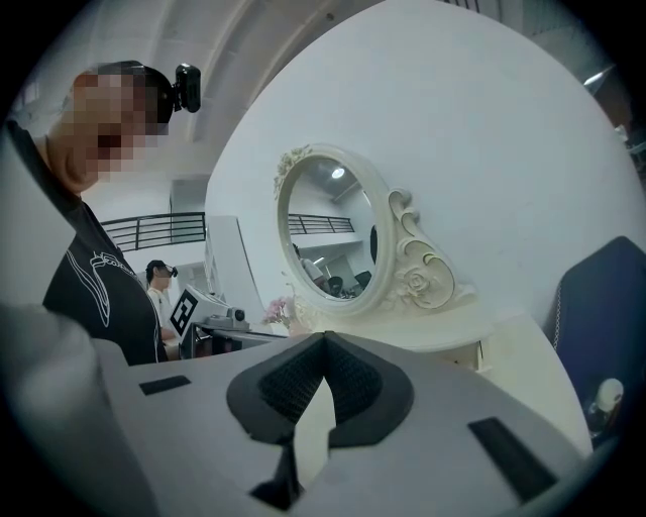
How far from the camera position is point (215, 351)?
0.14 metres

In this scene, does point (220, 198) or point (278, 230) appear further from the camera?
point (220, 198)

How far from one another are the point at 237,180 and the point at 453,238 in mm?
1586

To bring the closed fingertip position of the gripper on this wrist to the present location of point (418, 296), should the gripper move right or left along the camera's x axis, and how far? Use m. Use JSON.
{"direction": "right", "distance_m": 0.238}

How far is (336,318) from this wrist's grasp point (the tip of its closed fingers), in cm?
48.4

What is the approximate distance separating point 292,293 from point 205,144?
4978 mm

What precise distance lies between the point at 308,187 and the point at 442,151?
0.50m

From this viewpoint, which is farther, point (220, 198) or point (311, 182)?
point (220, 198)

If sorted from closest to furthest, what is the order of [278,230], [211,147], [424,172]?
[424,172], [278,230], [211,147]

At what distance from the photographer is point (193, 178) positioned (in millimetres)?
3221

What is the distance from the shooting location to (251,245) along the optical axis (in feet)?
3.60

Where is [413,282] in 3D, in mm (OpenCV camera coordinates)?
(214, 58, 336)

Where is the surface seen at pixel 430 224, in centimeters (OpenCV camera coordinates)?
(26.5, -8.4, 33.5)

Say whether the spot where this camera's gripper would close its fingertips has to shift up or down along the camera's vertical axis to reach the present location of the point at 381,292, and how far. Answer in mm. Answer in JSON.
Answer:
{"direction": "down", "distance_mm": 43}

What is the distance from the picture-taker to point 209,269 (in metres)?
1.36

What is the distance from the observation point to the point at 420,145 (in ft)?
1.02

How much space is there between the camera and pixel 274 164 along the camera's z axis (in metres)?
0.77

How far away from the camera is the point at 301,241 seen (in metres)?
0.70

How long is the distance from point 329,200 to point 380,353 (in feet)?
1.80

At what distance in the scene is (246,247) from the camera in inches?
46.46

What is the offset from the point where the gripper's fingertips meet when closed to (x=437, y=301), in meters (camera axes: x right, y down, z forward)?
(0.276, 0.050, 0.203)

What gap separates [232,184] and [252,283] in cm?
103.8

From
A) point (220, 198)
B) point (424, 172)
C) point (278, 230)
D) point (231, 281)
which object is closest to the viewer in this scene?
point (424, 172)

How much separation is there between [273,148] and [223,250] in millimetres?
842

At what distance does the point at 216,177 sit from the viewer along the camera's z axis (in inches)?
78.06

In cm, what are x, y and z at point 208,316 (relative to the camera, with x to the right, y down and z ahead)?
(-15.1, 7.6, 16.5)
